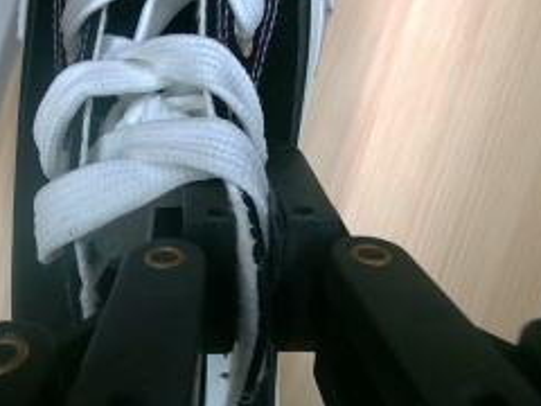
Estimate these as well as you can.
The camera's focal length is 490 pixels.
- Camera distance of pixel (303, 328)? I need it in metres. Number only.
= 0.091
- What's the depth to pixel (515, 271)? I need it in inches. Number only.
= 7.7
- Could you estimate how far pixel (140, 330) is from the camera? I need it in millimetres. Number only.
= 62
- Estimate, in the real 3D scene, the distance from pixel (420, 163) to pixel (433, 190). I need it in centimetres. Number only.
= 1.1
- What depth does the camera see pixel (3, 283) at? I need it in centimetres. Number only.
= 17.4
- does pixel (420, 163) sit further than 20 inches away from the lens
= No.
